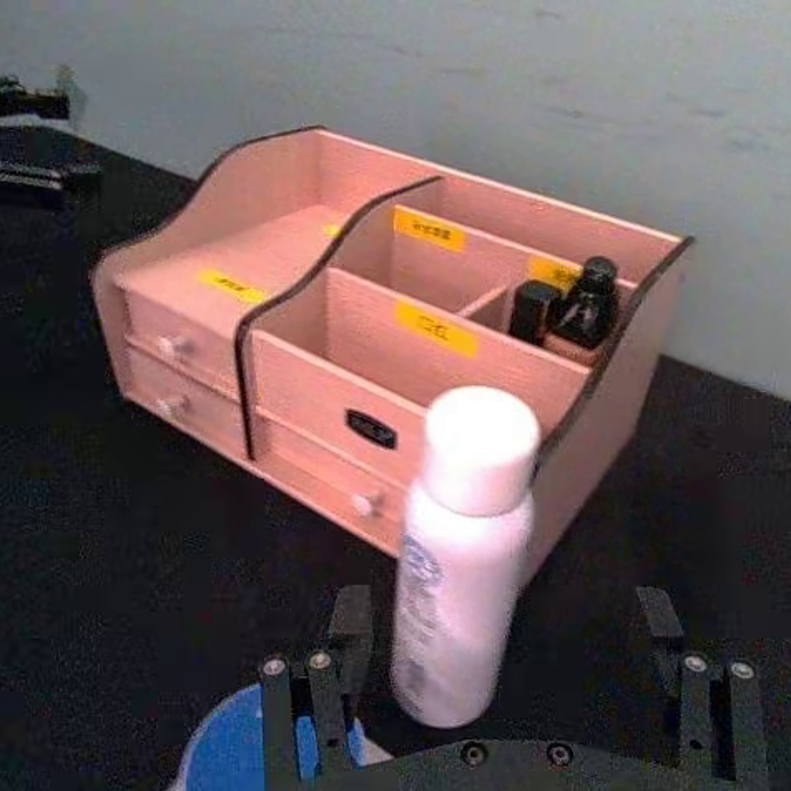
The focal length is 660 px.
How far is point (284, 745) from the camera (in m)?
0.12
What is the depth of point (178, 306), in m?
0.35
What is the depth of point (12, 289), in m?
0.50
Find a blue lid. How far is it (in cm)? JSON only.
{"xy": [238, 758], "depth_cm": 20.3}
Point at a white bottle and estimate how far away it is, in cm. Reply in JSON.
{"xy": [462, 564], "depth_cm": 20.5}
